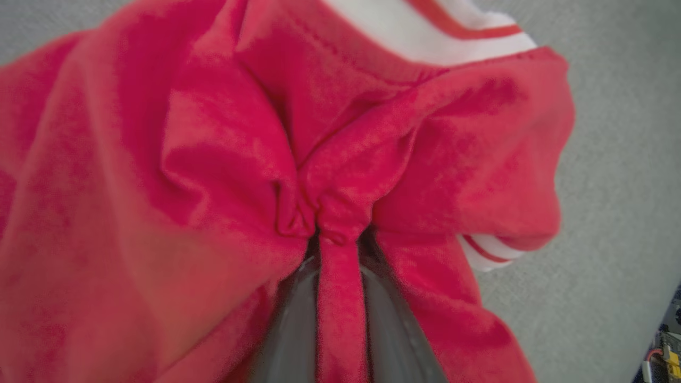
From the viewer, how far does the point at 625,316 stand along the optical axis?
0.448 ft

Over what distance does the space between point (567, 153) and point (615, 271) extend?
0.072 meters

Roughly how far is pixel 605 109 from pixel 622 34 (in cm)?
5.8

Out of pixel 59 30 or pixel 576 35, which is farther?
pixel 576 35

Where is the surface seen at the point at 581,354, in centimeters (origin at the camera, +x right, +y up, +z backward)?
(12.8, -9.1, -12.9)

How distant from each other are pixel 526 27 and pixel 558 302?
0.477ft

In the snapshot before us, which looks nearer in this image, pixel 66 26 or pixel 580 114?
pixel 66 26

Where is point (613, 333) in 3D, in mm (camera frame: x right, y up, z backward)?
(152, -83, -134)

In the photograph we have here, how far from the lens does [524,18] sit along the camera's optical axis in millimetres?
137

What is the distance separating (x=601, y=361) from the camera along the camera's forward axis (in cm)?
13.2

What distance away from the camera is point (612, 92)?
0.145 m

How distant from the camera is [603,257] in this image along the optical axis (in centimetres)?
13.5

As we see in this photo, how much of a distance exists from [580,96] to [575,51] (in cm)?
2.7

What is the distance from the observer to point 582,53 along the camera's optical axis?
14.3 cm

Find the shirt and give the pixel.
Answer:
(213, 160)

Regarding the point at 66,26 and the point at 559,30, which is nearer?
the point at 66,26

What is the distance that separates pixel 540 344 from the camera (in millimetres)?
124

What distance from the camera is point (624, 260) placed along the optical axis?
0.138 metres
